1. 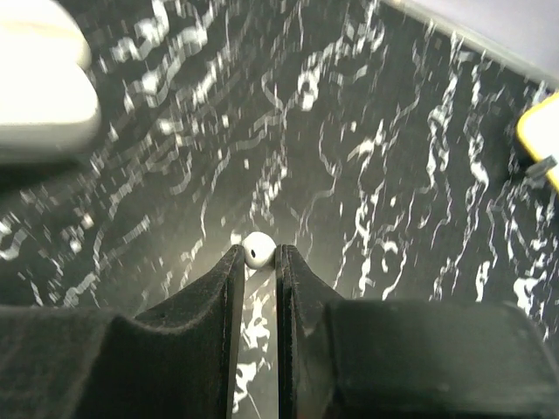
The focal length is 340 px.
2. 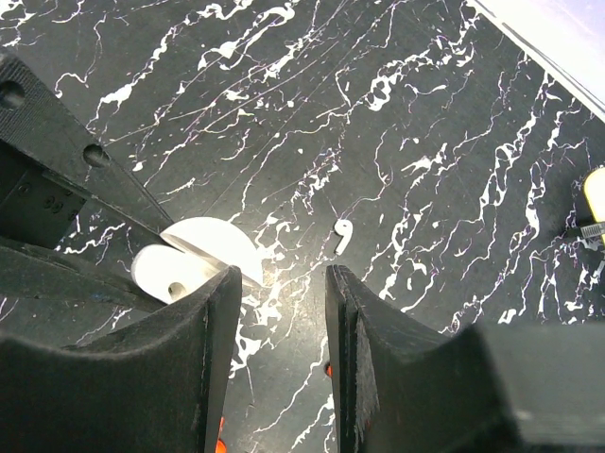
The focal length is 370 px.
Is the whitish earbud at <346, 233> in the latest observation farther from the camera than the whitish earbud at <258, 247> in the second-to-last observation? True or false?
true

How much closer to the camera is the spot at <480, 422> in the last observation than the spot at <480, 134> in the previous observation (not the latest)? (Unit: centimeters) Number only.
37.0

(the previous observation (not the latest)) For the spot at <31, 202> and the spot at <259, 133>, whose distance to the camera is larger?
spot at <259, 133>

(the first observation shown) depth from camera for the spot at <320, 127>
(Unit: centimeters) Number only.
35.9

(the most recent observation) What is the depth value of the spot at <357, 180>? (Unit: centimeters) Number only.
36.6

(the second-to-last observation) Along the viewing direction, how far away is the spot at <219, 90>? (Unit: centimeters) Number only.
34.5

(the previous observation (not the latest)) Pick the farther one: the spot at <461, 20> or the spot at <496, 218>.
spot at <461, 20>

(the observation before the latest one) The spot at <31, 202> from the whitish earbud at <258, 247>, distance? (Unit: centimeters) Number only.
24.0

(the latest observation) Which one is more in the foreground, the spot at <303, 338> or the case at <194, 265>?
case at <194, 265>

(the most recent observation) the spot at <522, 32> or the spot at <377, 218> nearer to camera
spot at <377, 218>

